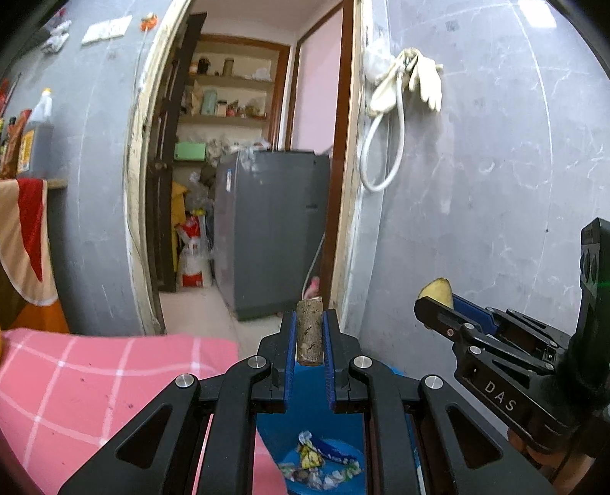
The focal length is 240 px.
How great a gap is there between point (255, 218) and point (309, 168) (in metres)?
0.352

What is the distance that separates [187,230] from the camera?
136.9cm

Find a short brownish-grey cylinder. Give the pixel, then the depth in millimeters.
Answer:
(309, 332), 110 millimeters

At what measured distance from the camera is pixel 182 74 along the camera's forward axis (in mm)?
1010

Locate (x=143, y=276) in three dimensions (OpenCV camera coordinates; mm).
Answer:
(-464, 79, 554)

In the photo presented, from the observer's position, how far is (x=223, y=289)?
1.251m

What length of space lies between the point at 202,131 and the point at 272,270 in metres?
1.300

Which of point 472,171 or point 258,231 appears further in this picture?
point 258,231

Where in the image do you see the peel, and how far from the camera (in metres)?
[437, 291], 0.149 metres

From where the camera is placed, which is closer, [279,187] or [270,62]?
[279,187]

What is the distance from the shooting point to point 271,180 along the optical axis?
3.320ft

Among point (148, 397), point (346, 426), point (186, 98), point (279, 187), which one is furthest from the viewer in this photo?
point (186, 98)

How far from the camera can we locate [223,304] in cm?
128.9

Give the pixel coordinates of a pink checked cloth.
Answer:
[94, 381]

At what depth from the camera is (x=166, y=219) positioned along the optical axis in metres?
1.221

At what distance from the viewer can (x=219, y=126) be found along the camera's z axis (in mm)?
1628

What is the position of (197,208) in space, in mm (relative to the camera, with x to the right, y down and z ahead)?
(-729, -273, 1468)

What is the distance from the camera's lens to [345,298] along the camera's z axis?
0.889m

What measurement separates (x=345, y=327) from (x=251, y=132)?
167.0cm

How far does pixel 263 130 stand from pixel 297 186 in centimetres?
105.8
